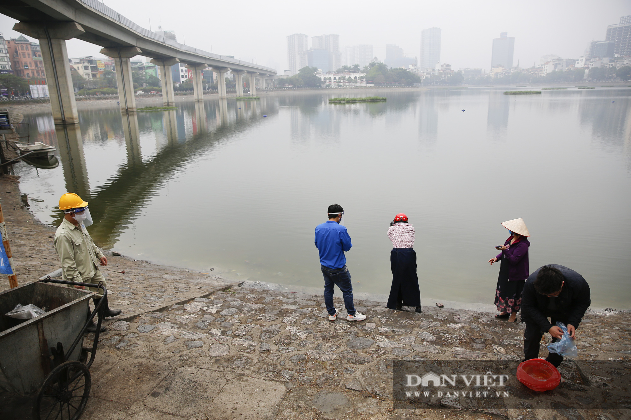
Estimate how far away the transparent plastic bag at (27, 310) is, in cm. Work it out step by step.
Edge pixels: (7, 312), (44, 313)
Real size: about 33.5 cm
Size in pixels = sqrt((44 - 7)^2 + (313 - 312)^2) = 37 px
Focal length: about 370 px
Depth = focal length * real size / size in pixels = 370 * 33.5 / 37 = 335.0 cm
